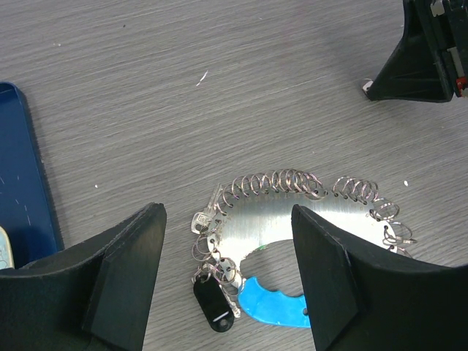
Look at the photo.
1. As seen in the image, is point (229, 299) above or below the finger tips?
Below.
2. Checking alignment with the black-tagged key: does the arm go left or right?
Left.
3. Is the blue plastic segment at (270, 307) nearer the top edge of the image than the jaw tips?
No.
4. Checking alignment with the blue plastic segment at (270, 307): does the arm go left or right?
Right.
